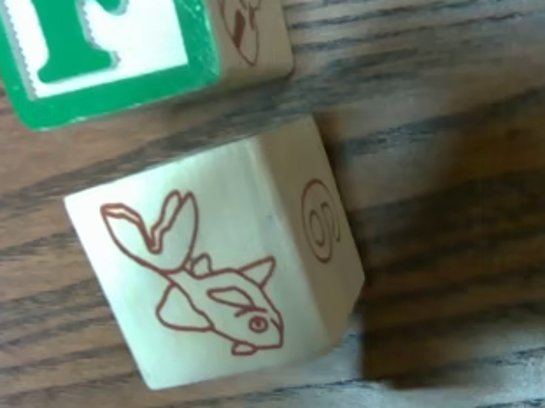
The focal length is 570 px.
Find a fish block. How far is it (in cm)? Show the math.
Location: (218, 242)
Edge pixels: (188, 157), (257, 368)
Size in the image = √((257 − 188)² + (368 − 157)²) = 222 px
True size ≈ 3.0 cm
Depth = focal length × true size / size in the image = 570 × 3.0 / 222 = 7.7 cm
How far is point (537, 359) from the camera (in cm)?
10.2
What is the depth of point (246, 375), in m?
0.115
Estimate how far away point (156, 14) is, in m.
0.065
